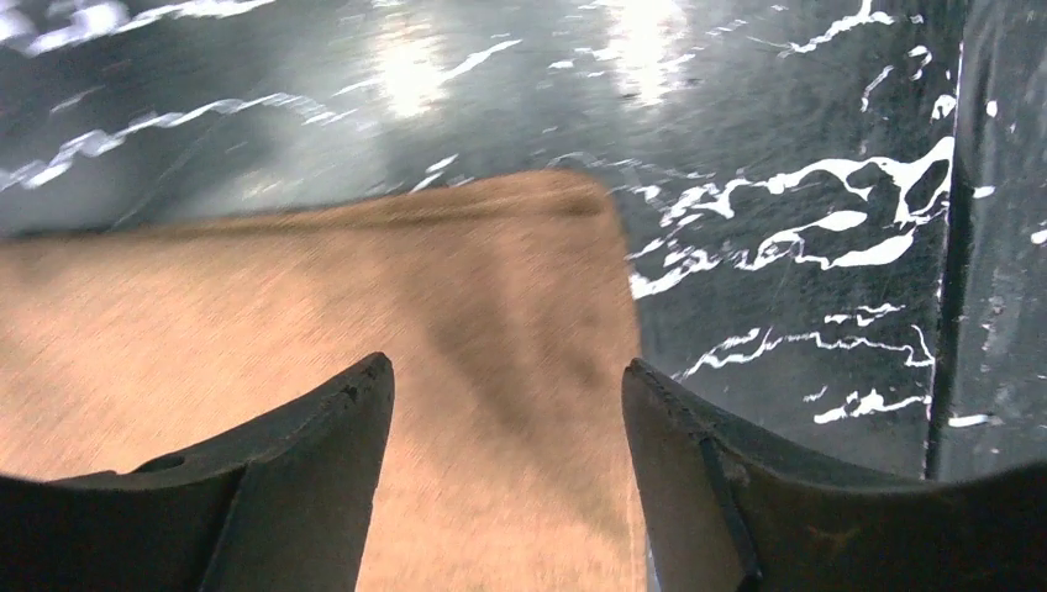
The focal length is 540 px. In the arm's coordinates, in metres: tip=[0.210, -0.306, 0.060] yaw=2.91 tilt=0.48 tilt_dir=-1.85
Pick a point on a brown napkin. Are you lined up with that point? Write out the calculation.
Brown napkin: at (179, 326)
Where the gripper would land: (503, 316)
Offset right in the picture ~ -0.105 m
Offset up in the picture ~ 0.000 m
Picture right, in the arm's axes = (cos(yaw), sin(yaw)) = (cos(2.91), sin(2.91)) = (-0.973, 0.230)
Picture up, in the arm's axes = (-sin(yaw), cos(yaw)) = (-0.230, -0.973)
Move = offset right * picture right + offset up * picture up = -0.105 * (-0.973, 0.230) + 0.000 * (-0.230, -0.973) = (0.102, -0.024) m
Goal = tip + move = (0.210, -0.306) + (0.102, -0.024) = (0.312, -0.330) m
Length of the move = sqrt(0.102**2 + (-0.024)**2) = 0.105 m
Lined up (within 0.02 m)? 0.105 >= 0.02, so no
